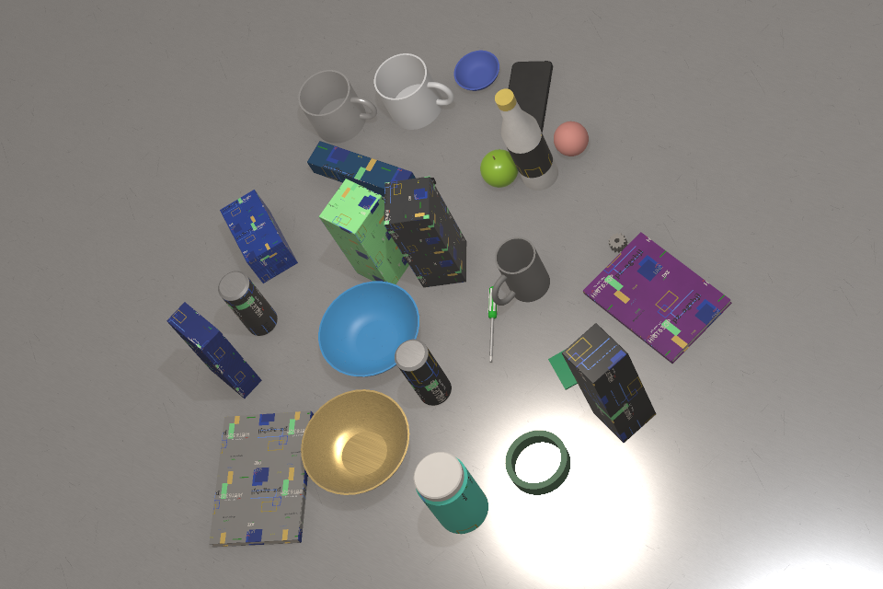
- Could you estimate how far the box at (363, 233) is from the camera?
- Roughly 9.8 feet
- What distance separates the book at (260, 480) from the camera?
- Roughly 9.9 feet
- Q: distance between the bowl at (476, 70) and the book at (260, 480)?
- Roughly 2.6 feet
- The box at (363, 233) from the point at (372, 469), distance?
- Roughly 1.2 feet
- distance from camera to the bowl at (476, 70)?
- Roughly 10.8 feet
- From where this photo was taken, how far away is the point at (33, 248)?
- Roughly 11.1 feet
